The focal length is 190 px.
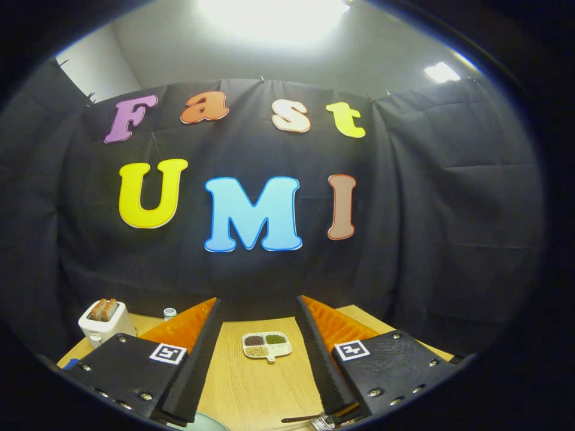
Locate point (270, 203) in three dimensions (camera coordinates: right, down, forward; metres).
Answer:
(-0.060, -0.050, 0.682)

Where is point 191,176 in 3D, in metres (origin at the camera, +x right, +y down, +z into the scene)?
(-0.333, -0.159, 0.606)

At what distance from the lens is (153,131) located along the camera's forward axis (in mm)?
549

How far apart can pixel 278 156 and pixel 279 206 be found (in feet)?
0.705

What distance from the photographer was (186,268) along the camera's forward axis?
0.608 m

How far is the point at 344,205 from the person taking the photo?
774 millimetres

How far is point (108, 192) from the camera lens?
49.7 centimetres

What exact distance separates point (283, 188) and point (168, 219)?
0.436 metres

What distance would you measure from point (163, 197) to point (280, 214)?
17.01 inches

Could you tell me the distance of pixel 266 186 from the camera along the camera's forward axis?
2.226 ft

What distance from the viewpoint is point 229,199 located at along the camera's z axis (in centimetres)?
64.1

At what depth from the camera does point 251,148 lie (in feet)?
2.180

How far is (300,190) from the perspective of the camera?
720 mm

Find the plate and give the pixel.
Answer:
(205,424)

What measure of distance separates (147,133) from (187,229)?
19.01 inches

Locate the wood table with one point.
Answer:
(254, 389)
